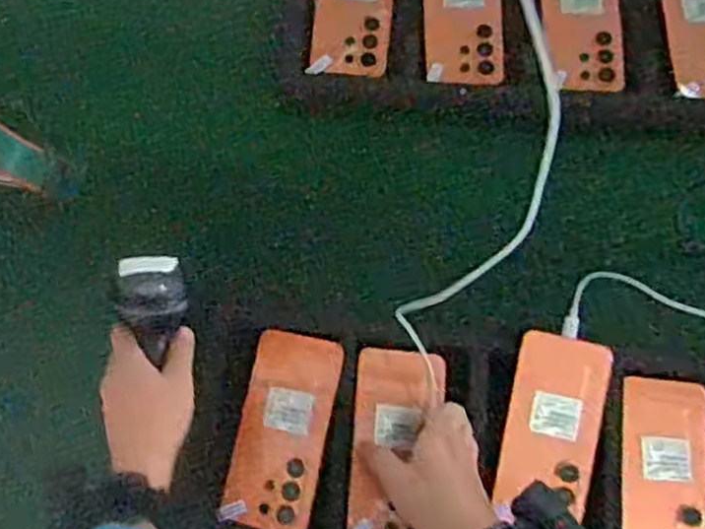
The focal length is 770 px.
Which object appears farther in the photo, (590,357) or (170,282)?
(590,357)

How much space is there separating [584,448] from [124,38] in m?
0.55

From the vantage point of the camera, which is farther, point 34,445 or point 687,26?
point 687,26

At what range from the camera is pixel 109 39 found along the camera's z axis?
69.4 centimetres

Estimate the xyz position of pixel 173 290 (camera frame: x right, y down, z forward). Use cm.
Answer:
(-14.2, 2.0, 59.8)

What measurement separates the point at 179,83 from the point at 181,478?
37.0 centimetres

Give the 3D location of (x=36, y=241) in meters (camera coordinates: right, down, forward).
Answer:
(-0.299, -0.021, 0.693)

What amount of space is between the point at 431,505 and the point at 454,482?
0.02 meters

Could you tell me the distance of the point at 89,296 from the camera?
2.300 feet

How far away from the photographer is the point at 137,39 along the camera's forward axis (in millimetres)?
709

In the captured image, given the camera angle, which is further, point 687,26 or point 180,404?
point 687,26

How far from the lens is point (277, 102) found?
768mm

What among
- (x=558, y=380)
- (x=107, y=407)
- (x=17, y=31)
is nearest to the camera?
(x=107, y=407)

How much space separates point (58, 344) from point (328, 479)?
0.28m

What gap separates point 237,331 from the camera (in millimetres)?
700

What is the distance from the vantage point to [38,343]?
68.8 cm

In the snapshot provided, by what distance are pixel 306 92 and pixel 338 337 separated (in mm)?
251

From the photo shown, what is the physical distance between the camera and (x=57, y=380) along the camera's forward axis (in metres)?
0.69

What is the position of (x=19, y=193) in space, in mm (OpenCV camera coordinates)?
(-316, -67, 689)

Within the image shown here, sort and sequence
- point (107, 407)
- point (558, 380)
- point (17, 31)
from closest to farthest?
point (107, 407) → point (17, 31) → point (558, 380)

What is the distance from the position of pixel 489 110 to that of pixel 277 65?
0.687 ft

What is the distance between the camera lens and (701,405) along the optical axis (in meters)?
0.74

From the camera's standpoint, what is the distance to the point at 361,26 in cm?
78.5
